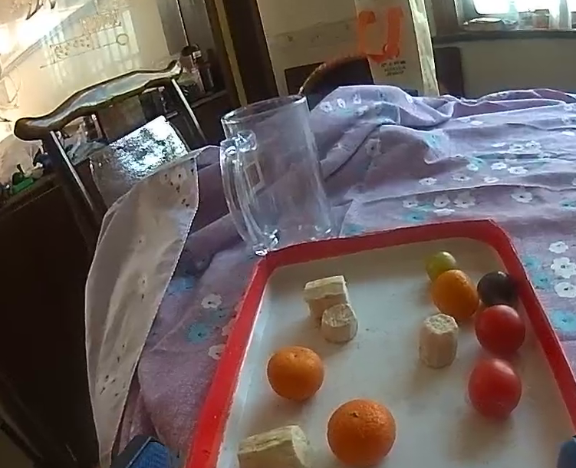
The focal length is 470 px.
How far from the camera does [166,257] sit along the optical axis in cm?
48.3

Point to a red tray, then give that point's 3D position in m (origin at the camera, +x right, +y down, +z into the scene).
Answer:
(537, 318), at (0.156, 0.050, 0.263)

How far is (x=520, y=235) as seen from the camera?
393 millimetres

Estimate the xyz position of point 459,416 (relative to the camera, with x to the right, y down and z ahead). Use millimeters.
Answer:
(95, 102, 238)

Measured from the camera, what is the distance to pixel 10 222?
1053 mm

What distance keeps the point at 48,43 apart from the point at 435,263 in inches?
56.81

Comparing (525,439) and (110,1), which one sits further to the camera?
(110,1)

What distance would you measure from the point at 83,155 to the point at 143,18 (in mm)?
743

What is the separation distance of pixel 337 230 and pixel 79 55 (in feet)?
4.30

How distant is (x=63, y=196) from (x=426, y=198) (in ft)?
3.08

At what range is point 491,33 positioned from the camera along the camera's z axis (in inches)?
61.30

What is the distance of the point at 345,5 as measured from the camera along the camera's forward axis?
184.1 centimetres

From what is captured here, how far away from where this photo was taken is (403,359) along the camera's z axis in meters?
0.29

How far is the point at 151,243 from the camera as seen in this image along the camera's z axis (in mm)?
524

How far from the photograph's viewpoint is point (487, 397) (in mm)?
220

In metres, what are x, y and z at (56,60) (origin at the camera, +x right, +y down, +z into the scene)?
(-0.753, -0.571, 1.315)

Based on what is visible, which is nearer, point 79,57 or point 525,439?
point 525,439

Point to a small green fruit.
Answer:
(441, 262)

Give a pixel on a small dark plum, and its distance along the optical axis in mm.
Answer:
(496, 285), 306 mm

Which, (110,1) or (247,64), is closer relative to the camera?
(110,1)
